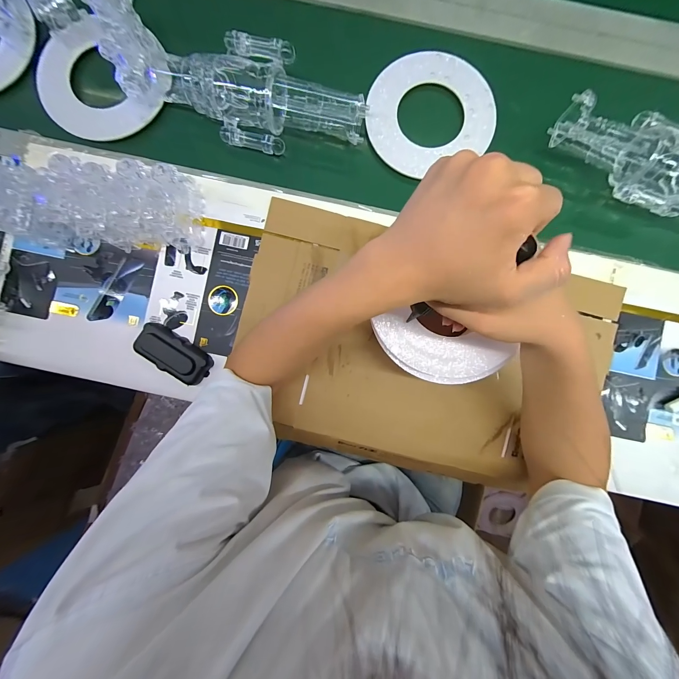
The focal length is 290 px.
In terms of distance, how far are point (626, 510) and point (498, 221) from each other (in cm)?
105.9

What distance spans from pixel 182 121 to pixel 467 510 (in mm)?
1010

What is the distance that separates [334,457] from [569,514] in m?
0.340

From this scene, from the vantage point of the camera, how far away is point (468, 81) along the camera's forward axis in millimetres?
433

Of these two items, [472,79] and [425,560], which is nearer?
[425,560]

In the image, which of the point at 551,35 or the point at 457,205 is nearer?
the point at 457,205

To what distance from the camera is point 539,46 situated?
452mm

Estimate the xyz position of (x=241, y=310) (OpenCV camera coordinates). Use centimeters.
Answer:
(-14.6, -4.2, 42.5)

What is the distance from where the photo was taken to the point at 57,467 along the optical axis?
661 mm

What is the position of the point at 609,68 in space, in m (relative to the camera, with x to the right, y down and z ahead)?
(0.429, -0.431, 0.455)

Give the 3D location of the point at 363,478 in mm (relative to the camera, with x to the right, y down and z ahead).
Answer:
(43, 248, 511)

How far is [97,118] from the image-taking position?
41.3 centimetres

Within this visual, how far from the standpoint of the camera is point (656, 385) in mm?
426

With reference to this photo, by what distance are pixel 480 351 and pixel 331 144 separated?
15.53 inches

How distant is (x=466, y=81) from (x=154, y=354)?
0.613m

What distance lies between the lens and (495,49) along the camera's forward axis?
0.456m

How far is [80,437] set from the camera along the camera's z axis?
26.20 inches

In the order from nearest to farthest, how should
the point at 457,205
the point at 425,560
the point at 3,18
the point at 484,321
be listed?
1. the point at 457,205
2. the point at 484,321
3. the point at 425,560
4. the point at 3,18

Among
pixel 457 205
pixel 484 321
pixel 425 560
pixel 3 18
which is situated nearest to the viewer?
pixel 457 205

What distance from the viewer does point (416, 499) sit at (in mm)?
510

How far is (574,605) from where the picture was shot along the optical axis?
0.793ft

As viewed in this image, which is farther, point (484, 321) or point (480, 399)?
point (480, 399)

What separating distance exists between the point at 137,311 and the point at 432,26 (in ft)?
2.076
